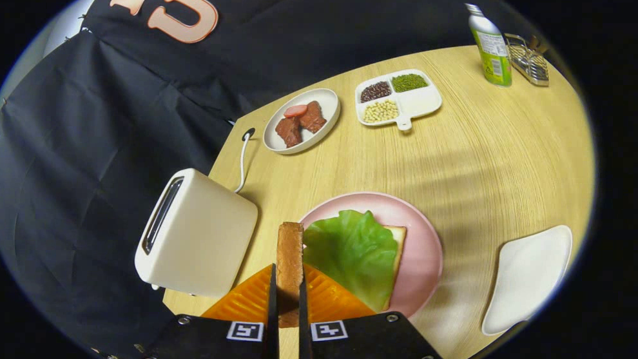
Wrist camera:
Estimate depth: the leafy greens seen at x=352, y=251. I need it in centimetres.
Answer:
Measured from the camera, the leafy greens seen at x=352, y=251 is 22.1cm away.
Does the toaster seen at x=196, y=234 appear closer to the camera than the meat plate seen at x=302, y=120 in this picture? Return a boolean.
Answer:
True
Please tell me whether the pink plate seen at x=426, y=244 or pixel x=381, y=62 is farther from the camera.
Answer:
Checking the pink plate seen at x=426, y=244 against pixel x=381, y=62, the farther from the camera turns out to be pixel x=381, y=62.
